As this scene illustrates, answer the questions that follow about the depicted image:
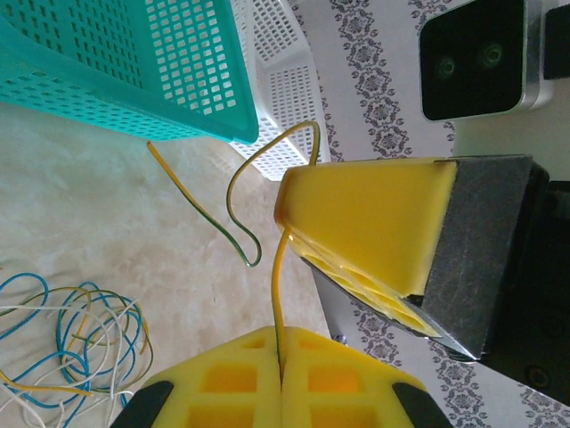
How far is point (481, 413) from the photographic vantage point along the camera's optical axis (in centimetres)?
67.9

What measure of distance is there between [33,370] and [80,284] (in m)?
0.063

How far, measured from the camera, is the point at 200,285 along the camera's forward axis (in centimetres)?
38.5

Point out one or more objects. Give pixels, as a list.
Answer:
- thin yellow-green cable (278, 295)

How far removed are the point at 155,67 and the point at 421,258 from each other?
395 millimetres

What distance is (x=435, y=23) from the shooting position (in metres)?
0.139

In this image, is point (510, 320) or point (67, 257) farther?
point (67, 257)

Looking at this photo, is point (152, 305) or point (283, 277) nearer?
point (152, 305)

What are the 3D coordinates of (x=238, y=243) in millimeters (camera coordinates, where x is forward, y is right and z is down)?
(478, -55, 37)

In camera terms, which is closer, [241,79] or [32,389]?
[32,389]

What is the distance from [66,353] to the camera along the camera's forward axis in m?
0.237

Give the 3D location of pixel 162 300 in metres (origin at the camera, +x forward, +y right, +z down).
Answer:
(0.330, -0.110, 0.078)

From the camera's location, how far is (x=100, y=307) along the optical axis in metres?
0.271

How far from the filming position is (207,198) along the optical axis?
0.438 metres

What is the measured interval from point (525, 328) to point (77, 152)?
0.315m

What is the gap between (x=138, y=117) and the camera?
0.905 feet

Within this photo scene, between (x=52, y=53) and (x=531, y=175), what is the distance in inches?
8.07

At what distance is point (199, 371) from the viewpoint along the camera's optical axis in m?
0.068
